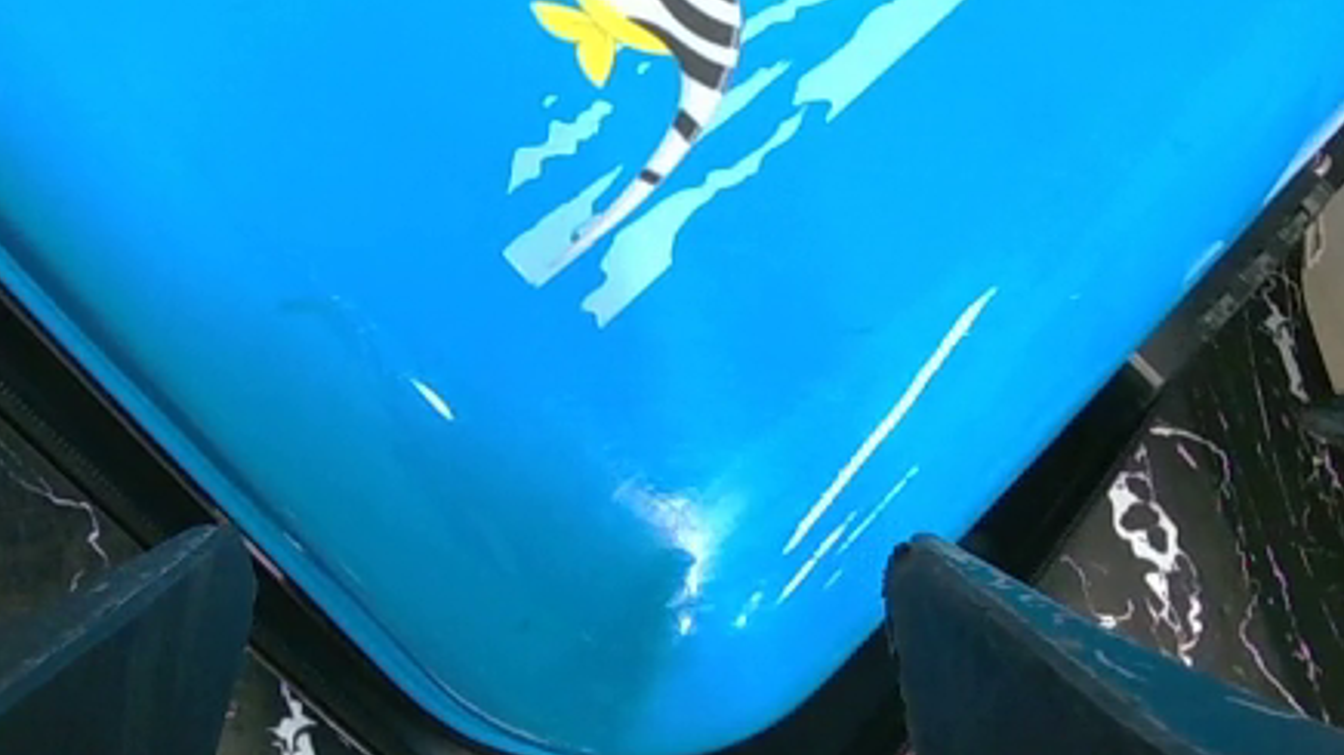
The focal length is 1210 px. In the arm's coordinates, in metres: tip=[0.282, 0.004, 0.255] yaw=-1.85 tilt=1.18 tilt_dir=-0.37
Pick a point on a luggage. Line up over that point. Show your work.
Luggage: pixel (534, 134)
Going straight down, the gripper lands at: (500, 615)
Error right in the picture ~ 0.000 m
Error up in the picture ~ 0.077 m
Picture right, in the arm's axes = (cos(yaw), sin(yaw)) = (cos(-1.85), sin(-1.85)) = (-0.276, -0.961)
Picture up, in the arm's axes = (-sin(yaw), cos(yaw)) = (0.961, -0.276)
Move = error right * picture right + error up * picture up = 0.000 * (-0.276, -0.961) + 0.077 * (0.961, -0.276) = (0.074, -0.021) m
Target = tip + move = (0.282, 0.004) + (0.074, -0.021) = (0.356, -0.017) m
Distance to move = sqrt(0.074**2 + (-0.021)**2) = 0.077 m
Lined up before moving (within 0.02 m)? 0.077 >= 0.02, so no
